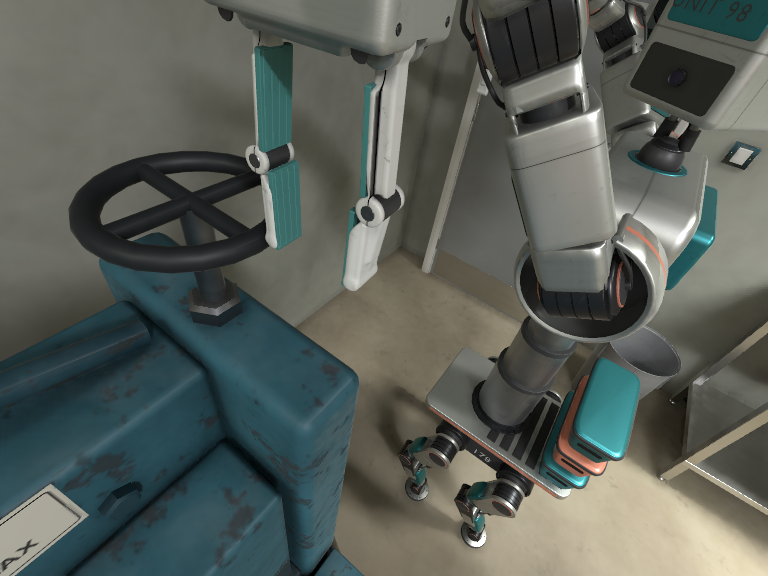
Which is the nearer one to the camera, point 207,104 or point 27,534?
point 27,534

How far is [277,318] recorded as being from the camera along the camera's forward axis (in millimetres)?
384

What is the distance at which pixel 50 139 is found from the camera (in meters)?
0.822

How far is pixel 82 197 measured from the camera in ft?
0.887

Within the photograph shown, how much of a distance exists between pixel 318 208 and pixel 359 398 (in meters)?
0.908

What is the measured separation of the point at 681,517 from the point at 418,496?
1141mm

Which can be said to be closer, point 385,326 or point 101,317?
point 101,317

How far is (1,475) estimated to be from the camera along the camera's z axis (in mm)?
270

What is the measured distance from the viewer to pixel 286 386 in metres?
0.328

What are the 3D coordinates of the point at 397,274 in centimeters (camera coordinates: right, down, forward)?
(8.9, -8.9, 251.9)

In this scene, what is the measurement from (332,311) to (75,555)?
6.157 ft

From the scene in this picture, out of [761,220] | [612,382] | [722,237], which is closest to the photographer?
[612,382]

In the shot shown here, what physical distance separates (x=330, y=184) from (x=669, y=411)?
2.093 meters

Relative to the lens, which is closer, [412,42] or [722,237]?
[412,42]

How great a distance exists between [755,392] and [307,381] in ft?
8.009

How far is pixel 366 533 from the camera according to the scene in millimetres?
1425

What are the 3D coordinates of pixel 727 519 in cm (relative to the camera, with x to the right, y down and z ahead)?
(147.8, 99.6, 164.7)

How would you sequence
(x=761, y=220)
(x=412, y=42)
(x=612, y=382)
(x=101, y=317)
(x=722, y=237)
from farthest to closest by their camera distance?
(x=722, y=237) > (x=761, y=220) > (x=612, y=382) > (x=101, y=317) > (x=412, y=42)

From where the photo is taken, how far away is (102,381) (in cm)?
33.0

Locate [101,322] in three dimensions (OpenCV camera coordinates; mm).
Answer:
(-276, 34, 373)

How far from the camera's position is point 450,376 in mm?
1313

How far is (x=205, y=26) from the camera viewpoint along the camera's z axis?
37.93 inches

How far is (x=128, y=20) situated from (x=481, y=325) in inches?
79.32
